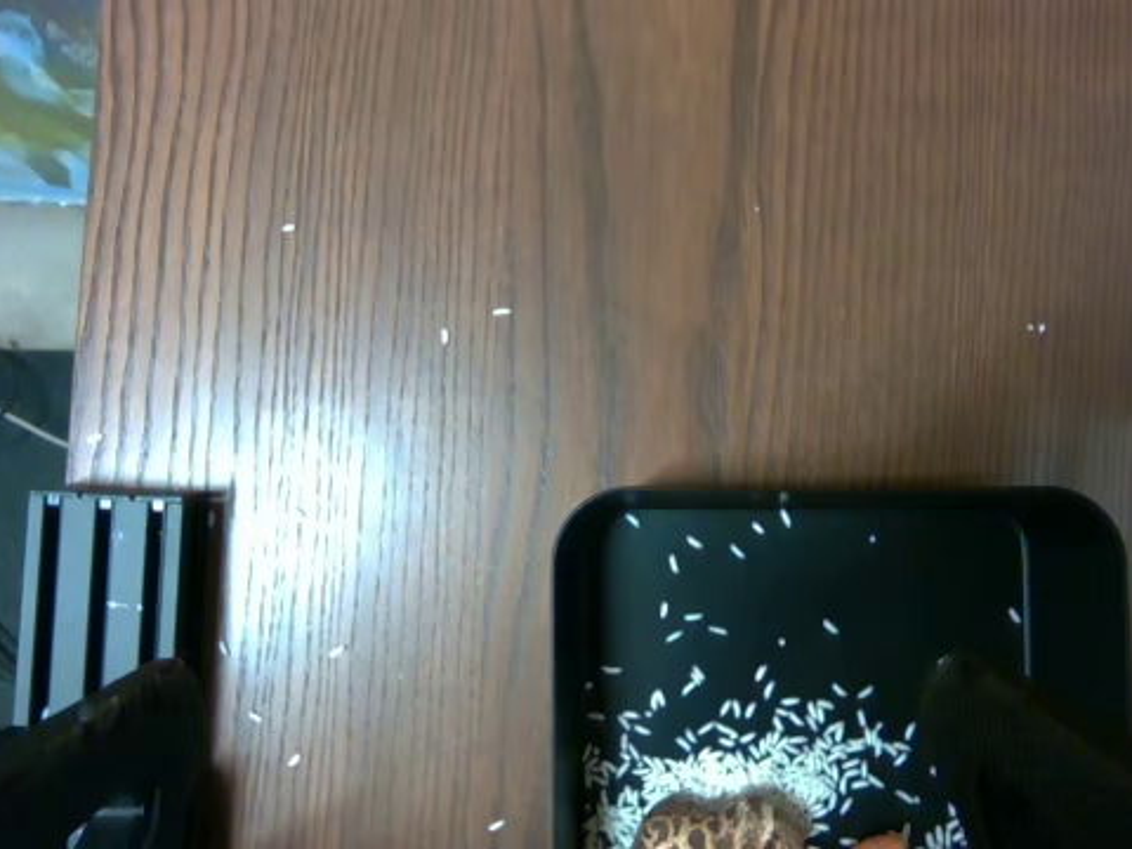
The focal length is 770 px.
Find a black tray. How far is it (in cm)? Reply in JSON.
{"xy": [923, 567], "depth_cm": 28.6}
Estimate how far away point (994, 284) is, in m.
0.292
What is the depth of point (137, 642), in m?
0.280
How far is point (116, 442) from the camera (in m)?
0.301
